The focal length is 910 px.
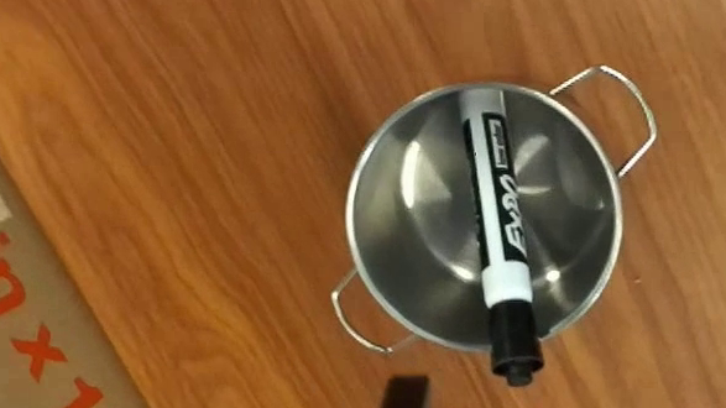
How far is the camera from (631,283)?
37.3cm

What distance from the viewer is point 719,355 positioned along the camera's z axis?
0.37 metres

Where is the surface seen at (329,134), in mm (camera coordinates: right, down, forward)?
(-13, -29, 400)

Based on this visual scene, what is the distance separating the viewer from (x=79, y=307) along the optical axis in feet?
1.48

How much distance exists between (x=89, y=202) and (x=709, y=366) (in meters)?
0.29

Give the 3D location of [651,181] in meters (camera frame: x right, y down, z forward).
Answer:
(0.118, -0.010, 0.364)

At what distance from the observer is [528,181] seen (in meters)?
0.36

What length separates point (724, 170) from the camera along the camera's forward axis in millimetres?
354

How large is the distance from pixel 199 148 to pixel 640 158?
0.19 meters

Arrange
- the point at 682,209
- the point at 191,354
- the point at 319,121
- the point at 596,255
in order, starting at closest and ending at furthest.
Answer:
the point at 596,255, the point at 682,209, the point at 319,121, the point at 191,354

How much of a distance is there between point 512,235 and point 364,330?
115 millimetres

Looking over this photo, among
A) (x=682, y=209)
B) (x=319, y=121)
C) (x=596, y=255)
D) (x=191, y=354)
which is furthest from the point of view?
(x=191, y=354)

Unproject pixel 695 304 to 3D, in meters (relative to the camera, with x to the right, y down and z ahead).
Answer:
(0.140, 0.042, 0.366)

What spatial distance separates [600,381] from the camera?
0.39 m

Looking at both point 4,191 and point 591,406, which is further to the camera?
point 4,191

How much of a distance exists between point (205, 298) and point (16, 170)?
0.10 meters

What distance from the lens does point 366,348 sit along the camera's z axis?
1.361 feet

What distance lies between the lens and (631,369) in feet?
1.25

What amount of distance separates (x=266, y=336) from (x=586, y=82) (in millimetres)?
185

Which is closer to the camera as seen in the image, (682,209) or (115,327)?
(682,209)

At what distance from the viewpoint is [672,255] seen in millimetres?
366

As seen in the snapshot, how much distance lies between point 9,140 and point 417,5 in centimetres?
19.7

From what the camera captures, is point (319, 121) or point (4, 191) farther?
point (4, 191)
